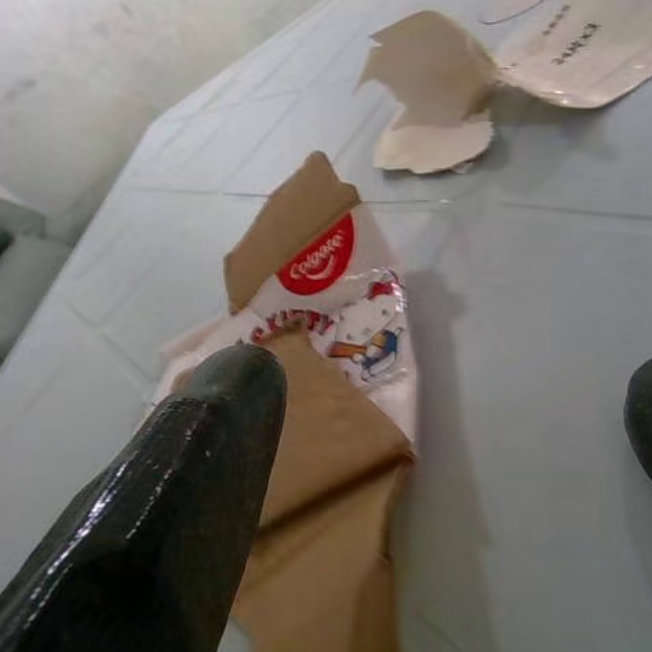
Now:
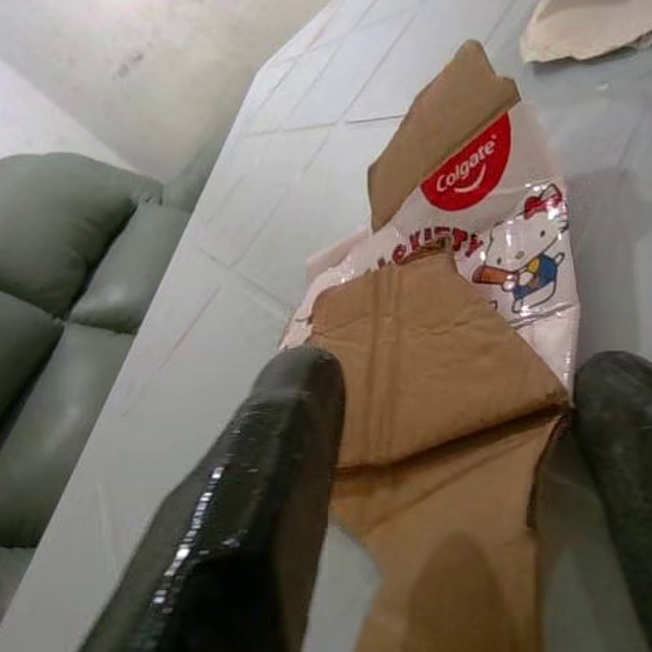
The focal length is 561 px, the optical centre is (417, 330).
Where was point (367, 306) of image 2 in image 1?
hidden
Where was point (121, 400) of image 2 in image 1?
out of view
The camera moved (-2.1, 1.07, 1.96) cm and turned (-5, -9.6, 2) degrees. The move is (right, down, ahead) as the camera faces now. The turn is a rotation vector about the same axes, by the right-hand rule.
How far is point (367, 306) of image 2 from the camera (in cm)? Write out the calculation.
Same point in image 1: hidden, so can't triangulate
Depth by eye ≈ 16.7 cm
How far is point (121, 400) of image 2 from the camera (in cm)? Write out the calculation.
Same point in image 1: out of view, so can't triangulate
Depth by eye ≈ 29.5 cm
